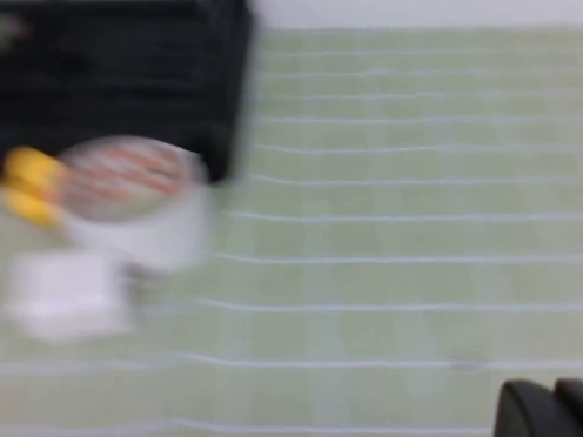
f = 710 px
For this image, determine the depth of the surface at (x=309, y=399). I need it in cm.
37.5
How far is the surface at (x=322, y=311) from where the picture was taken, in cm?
42.2
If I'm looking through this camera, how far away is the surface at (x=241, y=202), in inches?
19.7
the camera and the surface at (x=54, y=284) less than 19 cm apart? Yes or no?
no
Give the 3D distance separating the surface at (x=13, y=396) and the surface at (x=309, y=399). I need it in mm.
159
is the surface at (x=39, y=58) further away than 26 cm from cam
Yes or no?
yes
